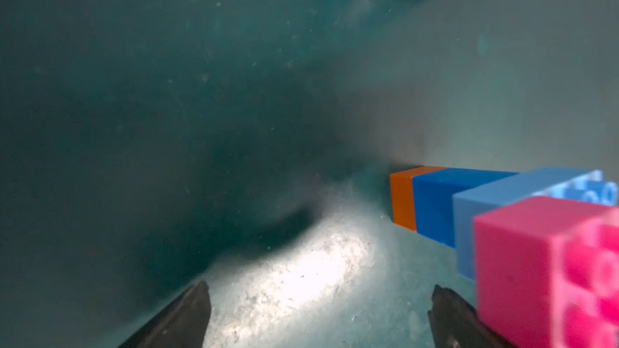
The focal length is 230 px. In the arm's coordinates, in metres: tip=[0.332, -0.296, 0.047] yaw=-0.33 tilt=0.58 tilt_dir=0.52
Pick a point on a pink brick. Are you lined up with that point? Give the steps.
Pink brick: at (554, 249)
Where the gripper would land: (296, 267)
Offset right in the image ≈ 0.031 m
Offset up in the image ≈ 0.036 m
Image right, in the arm's axes = (cos(yaw), sin(yaw)) = (cos(-0.33), sin(-0.33)) = (0.946, -0.324)
Image up, in the arm's axes = (-sin(yaw), cos(yaw)) = (0.324, 0.946)
Move = offset right × image right + offset up × image up = 0.031 × (0.946, -0.324) + 0.036 × (0.324, 0.946) = (0.041, 0.024) m
Target = tip + move = (0.332, -0.296) + (0.041, 0.024) = (0.373, -0.272) m
Distance to move = √(0.041² + 0.024²) = 0.048 m
Lined up (within 0.02 m)? 0.048 ≥ 0.02, so no
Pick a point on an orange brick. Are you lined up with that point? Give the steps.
Orange brick: at (401, 178)
Where the gripper would land: (296, 267)
Offset right in the image ≈ 0.060 m
Offset up in the image ≈ 0.045 m
Image right, in the arm's axes = (cos(yaw), sin(yaw)) = (cos(-0.33), sin(-0.33)) = (0.946, -0.324)
Image up, in the arm's axes = (-sin(yaw), cos(yaw)) = (0.324, 0.946)
Move = offset right × image right + offset up × image up = 0.060 × (0.946, -0.324) + 0.045 × (0.324, 0.946) = (0.071, 0.023) m
Target = tip + move = (0.332, -0.296) + (0.071, 0.023) = (0.403, -0.273) m
Distance to move = √(0.071² + 0.023²) = 0.075 m
Lined up (within 0.02 m)? 0.075 ≥ 0.02, so no
